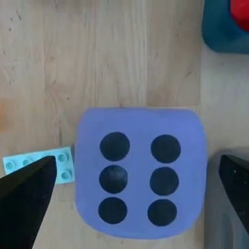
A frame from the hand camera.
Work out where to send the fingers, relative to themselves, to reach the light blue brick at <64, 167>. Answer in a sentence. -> The fingertips need to go 5.6 cm left, 4.9 cm down and 7.8 cm forward.
